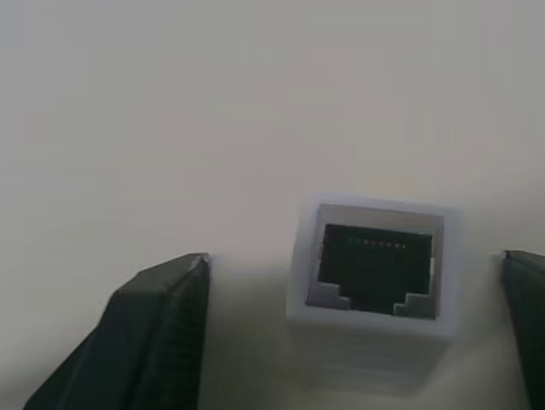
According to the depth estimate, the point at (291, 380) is 0.095 m from the camera.
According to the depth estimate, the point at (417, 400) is 0.092 m from the camera.
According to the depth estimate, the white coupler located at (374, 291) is 0.078 m from the camera.
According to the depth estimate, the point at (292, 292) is 0.078 m from the camera.
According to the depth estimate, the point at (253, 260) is 0.104 m from the camera.
